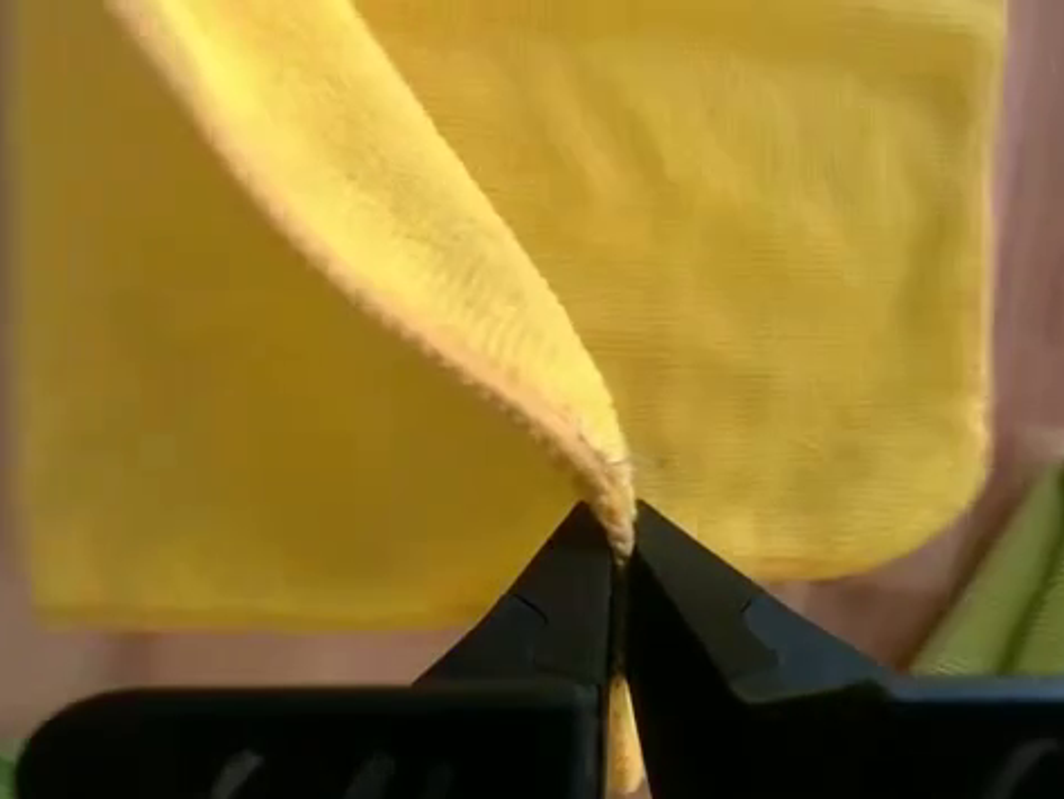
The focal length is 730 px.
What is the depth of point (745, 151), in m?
0.17
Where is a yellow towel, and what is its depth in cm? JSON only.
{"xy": [338, 446], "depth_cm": 15.7}
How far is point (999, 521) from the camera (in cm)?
20.5
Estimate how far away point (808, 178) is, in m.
0.17
